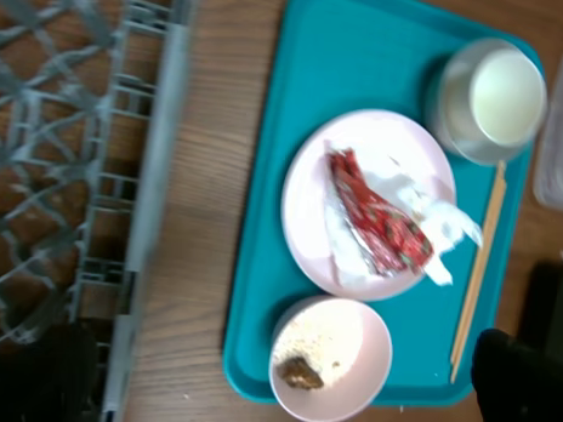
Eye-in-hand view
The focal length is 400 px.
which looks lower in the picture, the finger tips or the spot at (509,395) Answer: The spot at (509,395) is lower in the picture.
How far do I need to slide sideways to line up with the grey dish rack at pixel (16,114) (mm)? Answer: 205mm left to line up with the grey dish rack at pixel (16,114).
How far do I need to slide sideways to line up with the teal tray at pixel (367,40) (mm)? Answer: 79mm right to line up with the teal tray at pixel (367,40).
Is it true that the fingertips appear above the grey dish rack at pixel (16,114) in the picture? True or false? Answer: False.
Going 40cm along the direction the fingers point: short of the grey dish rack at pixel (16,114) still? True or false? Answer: False
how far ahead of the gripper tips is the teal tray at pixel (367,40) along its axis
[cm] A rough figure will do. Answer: About 34cm along the axis.
